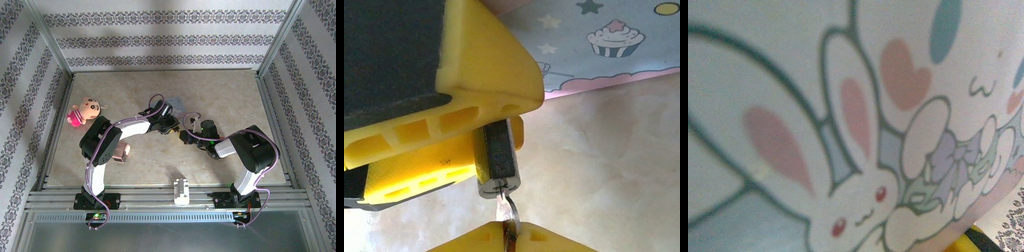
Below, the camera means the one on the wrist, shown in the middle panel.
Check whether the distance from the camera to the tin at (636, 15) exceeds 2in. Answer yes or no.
Yes.
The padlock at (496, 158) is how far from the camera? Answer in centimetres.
8.6cm.
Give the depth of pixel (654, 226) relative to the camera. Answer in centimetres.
9.6cm.
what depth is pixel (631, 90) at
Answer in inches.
4.6in.
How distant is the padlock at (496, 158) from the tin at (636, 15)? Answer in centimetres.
5.6cm.
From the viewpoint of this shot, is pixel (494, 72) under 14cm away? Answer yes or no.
Yes.
